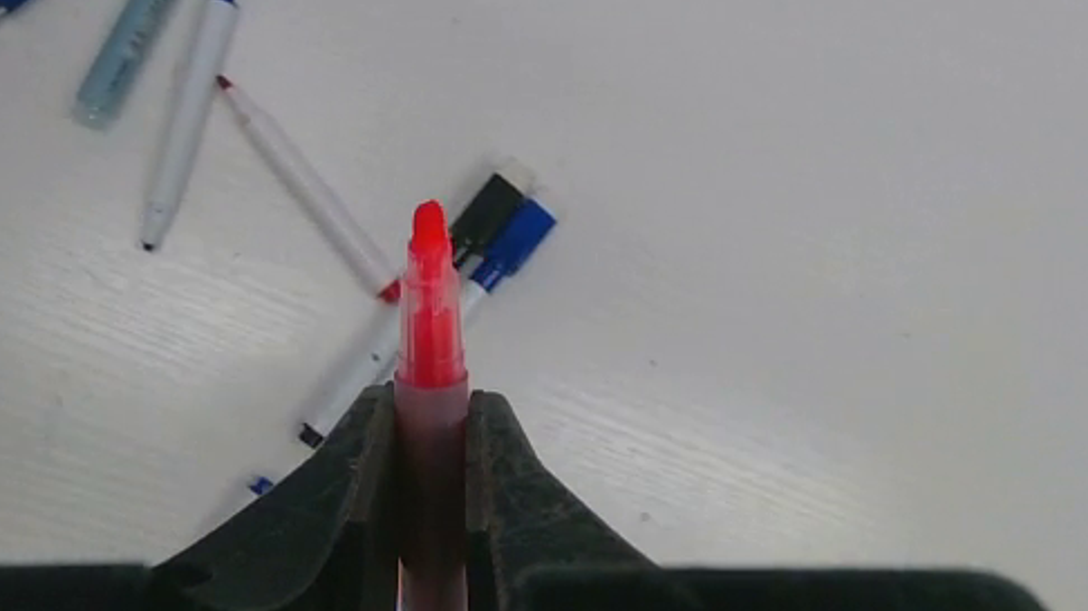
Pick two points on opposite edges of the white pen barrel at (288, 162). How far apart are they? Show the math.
True size ≈ 7.8 cm
Edges: (231, 91), (388, 286)
Size in pixels = sqrt((388 - 231)^2 + (286 - 91)^2) = 250 px
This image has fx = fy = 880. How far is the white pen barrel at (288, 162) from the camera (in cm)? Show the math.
Depth = focal length * true size / size in pixels = 880 * 7.8 / 250 = 27.5 cm
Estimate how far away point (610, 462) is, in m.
0.294
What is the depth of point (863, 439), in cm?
31.7
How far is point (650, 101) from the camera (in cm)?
30.9
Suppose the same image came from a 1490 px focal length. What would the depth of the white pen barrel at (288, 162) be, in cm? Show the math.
Depth = focal length * true size / size in pixels = 1490 * 7.8 / 250 = 46.5 cm
